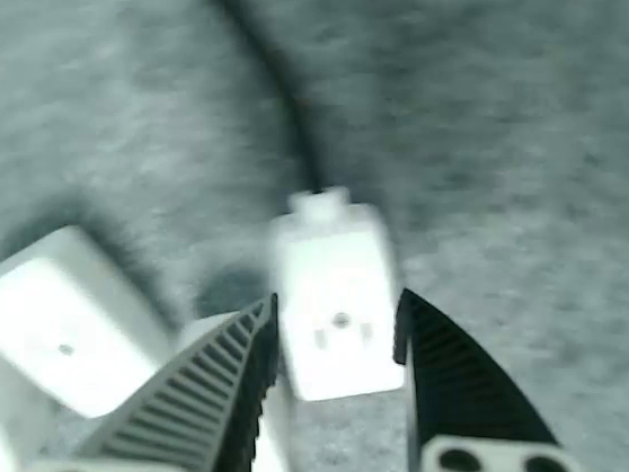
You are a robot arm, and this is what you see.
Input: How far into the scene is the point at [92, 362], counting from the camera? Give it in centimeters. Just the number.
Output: 13.9
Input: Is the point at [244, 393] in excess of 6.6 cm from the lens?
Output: yes
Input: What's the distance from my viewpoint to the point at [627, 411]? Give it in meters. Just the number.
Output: 0.165
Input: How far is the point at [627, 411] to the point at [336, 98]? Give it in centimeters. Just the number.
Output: 13.8
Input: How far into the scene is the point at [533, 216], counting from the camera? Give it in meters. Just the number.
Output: 0.141
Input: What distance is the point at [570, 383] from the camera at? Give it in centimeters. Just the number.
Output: 16.2
